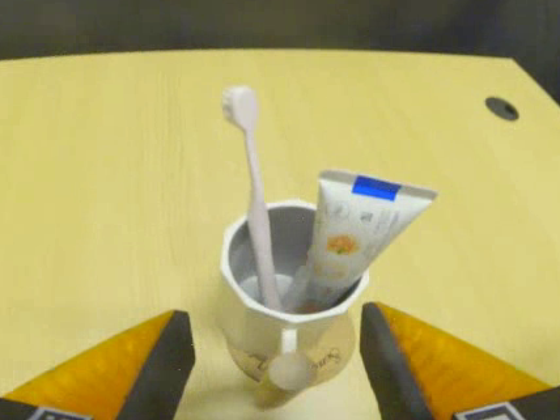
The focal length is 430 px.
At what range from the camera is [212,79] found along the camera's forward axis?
0.507m

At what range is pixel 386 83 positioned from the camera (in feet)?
1.800

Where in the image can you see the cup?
(283, 300)

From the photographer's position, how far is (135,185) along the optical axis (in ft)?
1.281

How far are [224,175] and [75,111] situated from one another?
0.683 feet

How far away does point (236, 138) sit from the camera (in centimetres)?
44.5

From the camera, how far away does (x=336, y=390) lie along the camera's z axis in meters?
0.298

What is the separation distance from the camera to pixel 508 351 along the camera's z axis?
32.5 centimetres

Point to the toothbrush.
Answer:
[253,194]

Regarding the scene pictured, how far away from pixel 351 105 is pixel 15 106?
42.8 cm

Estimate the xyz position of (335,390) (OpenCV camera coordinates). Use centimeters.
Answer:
(4.3, 16.1, 29.8)

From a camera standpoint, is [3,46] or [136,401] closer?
[136,401]

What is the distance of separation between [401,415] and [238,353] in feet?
0.692

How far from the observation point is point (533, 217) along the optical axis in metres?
0.424

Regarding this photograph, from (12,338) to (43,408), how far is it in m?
0.268

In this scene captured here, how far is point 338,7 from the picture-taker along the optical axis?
58.3 centimetres

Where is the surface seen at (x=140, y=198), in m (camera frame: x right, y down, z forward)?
(-0.132, -0.010, 0.382)

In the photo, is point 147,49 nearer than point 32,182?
No

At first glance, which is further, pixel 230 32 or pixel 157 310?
pixel 230 32
